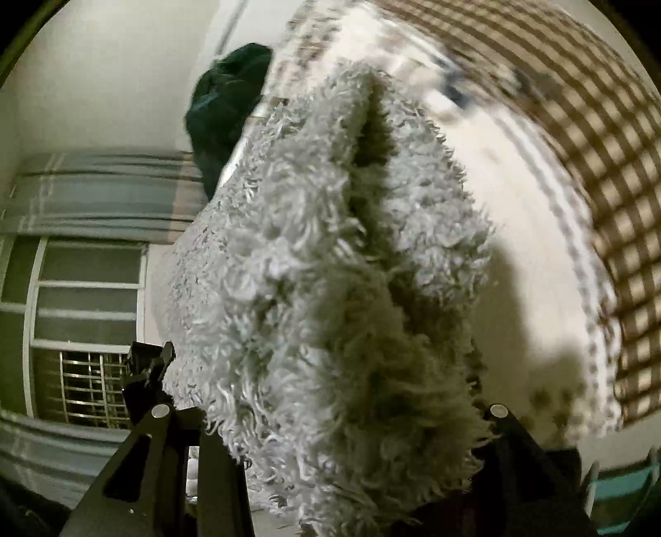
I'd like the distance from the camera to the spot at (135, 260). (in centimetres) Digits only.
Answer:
174.6
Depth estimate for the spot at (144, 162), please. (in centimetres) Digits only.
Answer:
177.4
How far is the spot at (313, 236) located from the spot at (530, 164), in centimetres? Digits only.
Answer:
27.1
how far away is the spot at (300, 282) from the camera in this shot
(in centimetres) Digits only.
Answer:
6.0
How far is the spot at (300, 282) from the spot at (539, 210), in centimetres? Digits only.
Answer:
26.1
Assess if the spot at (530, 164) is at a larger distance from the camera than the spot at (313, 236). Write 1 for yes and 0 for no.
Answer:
1
